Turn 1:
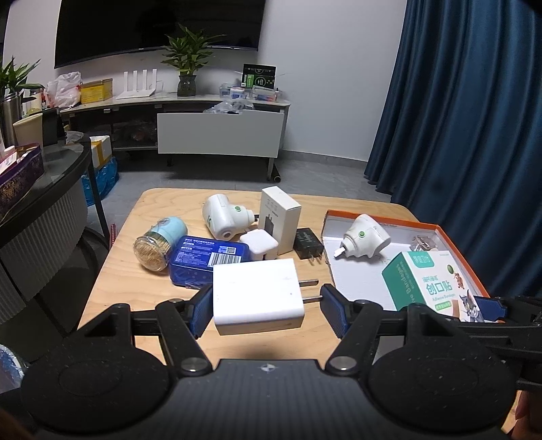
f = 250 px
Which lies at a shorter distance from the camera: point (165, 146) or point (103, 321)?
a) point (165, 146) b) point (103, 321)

b

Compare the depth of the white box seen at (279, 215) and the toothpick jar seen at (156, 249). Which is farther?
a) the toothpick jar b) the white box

b

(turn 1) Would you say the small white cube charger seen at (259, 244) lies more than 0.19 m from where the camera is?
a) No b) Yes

b

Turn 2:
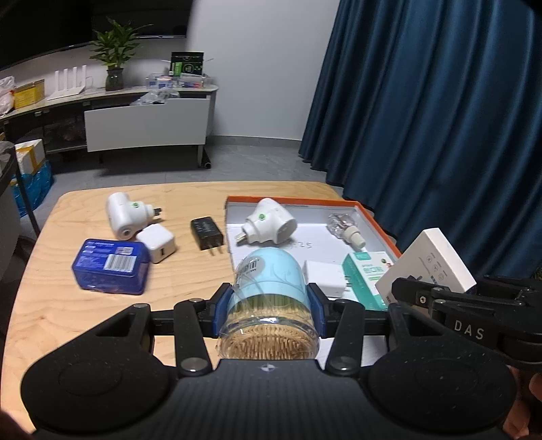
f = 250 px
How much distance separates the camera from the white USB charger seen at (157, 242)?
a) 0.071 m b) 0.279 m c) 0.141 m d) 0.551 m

b

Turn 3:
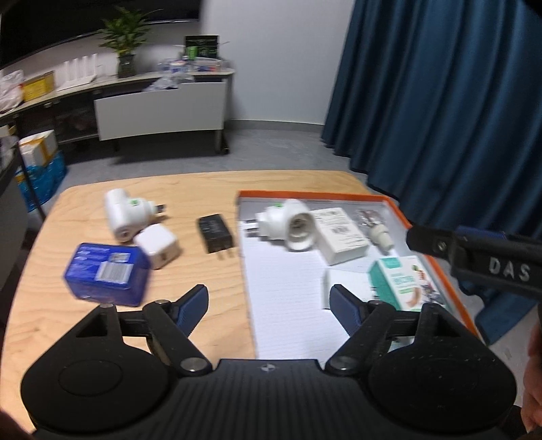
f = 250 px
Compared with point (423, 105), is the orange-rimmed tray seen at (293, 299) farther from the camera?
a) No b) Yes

a

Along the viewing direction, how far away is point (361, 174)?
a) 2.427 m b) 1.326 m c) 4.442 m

b

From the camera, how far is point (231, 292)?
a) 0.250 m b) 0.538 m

a

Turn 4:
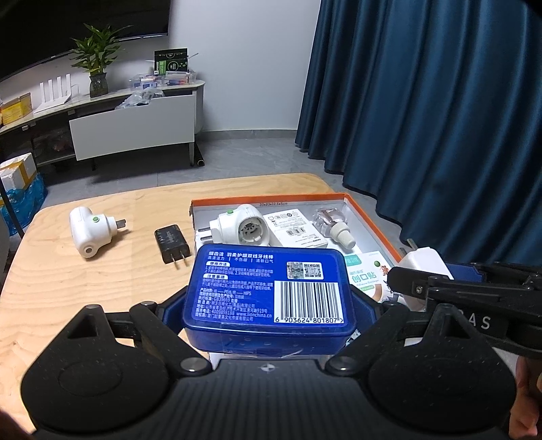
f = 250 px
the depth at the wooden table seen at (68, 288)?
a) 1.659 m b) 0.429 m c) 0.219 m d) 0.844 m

c

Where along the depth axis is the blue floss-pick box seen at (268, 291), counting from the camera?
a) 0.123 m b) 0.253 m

a

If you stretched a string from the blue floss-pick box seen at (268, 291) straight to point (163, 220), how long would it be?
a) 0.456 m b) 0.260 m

b

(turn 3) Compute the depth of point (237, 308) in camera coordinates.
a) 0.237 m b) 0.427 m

a

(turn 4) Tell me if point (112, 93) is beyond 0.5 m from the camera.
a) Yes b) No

a

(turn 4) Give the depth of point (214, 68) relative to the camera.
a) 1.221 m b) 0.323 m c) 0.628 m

a

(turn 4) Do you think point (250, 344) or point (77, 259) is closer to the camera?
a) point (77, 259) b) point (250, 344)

b

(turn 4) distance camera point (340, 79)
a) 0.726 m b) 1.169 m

b

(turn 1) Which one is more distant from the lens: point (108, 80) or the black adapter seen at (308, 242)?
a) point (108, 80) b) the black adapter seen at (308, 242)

a

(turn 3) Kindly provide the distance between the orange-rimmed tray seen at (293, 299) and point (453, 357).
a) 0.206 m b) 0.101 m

a

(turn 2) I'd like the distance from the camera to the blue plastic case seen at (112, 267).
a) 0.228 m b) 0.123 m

a

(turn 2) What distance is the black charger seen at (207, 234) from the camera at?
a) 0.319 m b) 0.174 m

a

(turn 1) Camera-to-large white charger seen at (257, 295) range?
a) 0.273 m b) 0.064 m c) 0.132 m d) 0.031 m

c

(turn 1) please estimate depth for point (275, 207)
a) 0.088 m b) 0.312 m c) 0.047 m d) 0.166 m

b

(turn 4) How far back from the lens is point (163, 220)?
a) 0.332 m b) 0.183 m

a

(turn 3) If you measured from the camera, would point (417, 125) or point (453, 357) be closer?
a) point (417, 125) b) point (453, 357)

b

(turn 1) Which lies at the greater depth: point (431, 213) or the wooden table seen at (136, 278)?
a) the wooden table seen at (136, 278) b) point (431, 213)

b

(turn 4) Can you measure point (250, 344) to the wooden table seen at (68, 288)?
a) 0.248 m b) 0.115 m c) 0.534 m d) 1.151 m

a

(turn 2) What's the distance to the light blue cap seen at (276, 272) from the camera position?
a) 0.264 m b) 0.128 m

b

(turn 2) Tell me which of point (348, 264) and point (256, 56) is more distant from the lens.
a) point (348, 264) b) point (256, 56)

b

